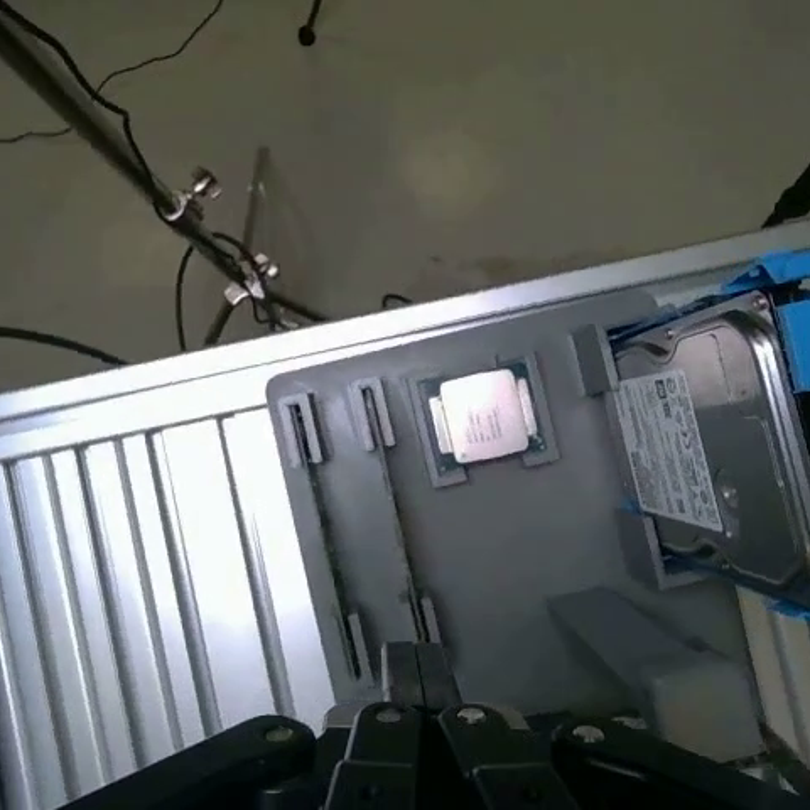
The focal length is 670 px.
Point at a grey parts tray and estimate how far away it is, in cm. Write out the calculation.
Pixel: (426, 547)
Opposite edges: (456, 333), (551, 709)
Span in pixels = √((551 - 456)² + (709 - 333)²) = 388 px
Actual span ≈ 19.8 cm
Distance from the camera = focal length · actual span / span in pixels = 670 · 19.8 / 388 = 34.2 cm
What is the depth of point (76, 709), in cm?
35.1
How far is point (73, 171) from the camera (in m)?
1.259
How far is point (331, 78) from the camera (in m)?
1.243
